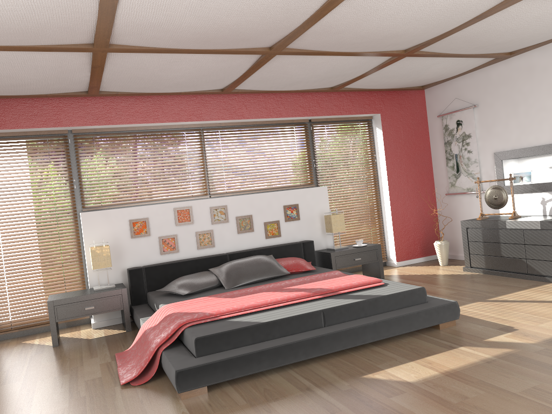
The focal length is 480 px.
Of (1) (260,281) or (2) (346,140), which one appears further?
(2) (346,140)

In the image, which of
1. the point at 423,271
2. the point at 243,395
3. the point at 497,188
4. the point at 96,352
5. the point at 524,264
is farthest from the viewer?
the point at 423,271

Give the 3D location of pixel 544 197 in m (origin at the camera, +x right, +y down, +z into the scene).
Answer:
(2.96, -0.11, 5.28)

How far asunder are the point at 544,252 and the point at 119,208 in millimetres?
4457

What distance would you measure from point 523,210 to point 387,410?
13.1ft

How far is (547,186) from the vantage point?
5204 millimetres

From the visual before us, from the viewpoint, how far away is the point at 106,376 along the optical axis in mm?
3409

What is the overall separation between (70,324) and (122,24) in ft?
11.1

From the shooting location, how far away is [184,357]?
3.04 m

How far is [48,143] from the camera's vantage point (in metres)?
5.05

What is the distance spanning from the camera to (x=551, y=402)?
2.31m

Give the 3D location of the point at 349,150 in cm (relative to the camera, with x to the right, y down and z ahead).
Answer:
(100, -77, 650)

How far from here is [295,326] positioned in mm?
3283

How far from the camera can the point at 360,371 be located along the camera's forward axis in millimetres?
2977

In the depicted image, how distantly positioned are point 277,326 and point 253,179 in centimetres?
302

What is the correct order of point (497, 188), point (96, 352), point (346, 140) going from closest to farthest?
point (96, 352) < point (497, 188) < point (346, 140)

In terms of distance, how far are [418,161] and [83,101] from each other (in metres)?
4.40

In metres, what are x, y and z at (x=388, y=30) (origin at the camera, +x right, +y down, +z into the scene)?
(0.87, -1.36, 3.69)

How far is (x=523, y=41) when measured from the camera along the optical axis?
14.7 ft

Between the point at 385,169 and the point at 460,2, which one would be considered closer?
the point at 460,2

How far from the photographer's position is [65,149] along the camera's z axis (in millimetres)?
5110

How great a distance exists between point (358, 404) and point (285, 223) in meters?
3.38

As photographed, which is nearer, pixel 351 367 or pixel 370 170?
pixel 351 367
